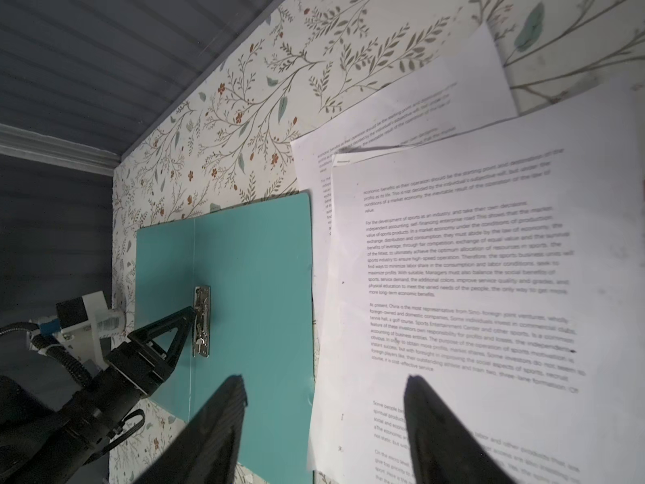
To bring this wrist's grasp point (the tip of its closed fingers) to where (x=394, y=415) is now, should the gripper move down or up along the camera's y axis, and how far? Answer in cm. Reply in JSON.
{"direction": "down", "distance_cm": 9.2}

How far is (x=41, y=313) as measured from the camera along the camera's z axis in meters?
0.616

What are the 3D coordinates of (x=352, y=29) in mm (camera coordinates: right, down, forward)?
(31, -211, 283)

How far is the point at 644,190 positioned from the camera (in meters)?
0.154

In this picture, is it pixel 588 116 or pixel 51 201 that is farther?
pixel 51 201

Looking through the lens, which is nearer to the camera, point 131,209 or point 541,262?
point 541,262

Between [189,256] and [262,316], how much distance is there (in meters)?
0.201

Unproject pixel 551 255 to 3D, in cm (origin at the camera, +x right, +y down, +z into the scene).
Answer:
(15.1, 0.8, 17.8)

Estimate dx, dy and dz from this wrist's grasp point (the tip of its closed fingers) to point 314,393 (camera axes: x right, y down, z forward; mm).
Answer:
(-8, 101, 194)

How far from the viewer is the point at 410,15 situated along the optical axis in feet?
0.800

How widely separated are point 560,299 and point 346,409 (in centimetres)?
19.8

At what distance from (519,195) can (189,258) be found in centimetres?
45.8

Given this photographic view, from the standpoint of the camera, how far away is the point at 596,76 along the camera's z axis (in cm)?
16.8

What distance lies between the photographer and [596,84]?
168 millimetres

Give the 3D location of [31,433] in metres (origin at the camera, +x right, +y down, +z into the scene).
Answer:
(-0.263, 0.162, 0.251)

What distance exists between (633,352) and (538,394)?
0.055 meters

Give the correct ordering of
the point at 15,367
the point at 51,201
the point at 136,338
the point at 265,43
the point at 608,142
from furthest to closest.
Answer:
the point at 51,201
the point at 15,367
the point at 265,43
the point at 136,338
the point at 608,142

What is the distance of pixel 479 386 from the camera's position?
20.0 cm

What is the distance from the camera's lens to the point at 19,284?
59.6 centimetres

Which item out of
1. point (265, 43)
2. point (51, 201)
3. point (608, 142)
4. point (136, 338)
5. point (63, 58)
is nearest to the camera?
point (608, 142)

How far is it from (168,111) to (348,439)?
23.94 inches

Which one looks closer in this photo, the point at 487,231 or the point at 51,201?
the point at 487,231

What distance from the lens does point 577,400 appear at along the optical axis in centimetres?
16.8

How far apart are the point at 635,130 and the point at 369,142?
0.178 meters

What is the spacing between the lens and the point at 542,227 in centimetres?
18.1

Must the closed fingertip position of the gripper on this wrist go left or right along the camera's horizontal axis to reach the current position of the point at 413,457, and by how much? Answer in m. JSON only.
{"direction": "right", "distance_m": 0.030}

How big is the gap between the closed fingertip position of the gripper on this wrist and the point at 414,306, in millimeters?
156
